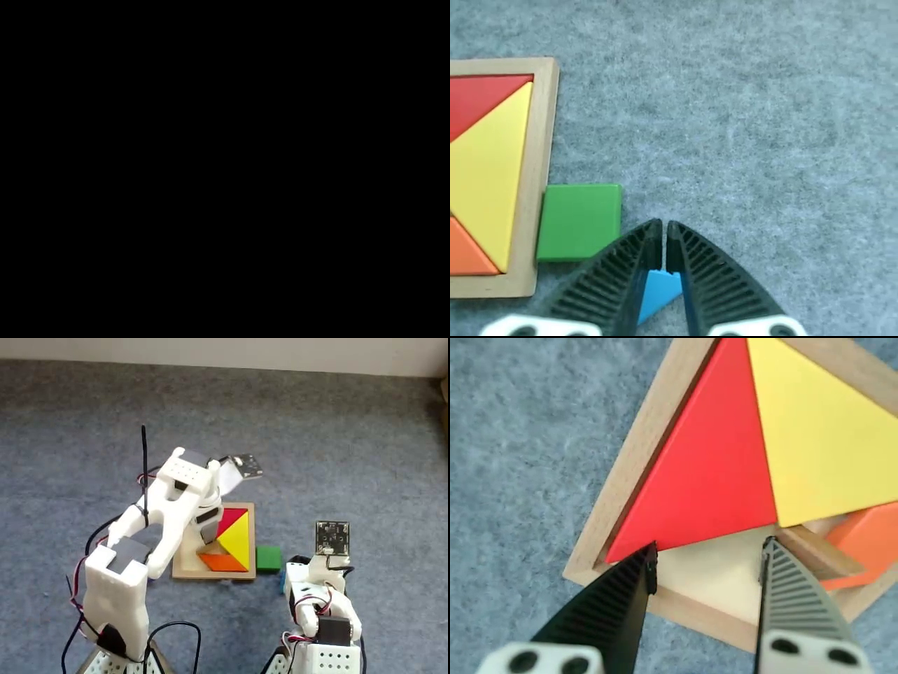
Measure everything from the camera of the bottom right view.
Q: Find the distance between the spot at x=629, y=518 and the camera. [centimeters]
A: about 11.4cm
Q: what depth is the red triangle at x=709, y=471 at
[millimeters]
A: about 104mm
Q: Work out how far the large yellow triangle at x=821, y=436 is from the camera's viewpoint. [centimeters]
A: about 9.8cm
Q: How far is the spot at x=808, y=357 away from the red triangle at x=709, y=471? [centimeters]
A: about 4.3cm
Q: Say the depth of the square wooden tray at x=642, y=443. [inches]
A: about 4.0in
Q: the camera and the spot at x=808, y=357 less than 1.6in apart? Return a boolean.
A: false
